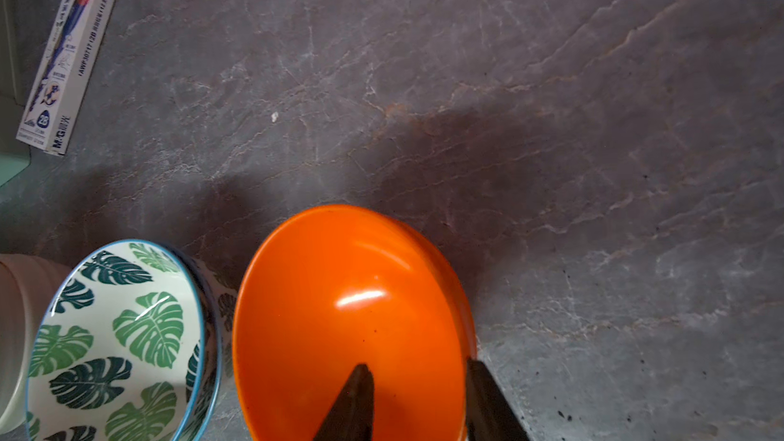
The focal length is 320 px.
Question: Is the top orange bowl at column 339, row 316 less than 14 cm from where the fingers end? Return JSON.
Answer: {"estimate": true}

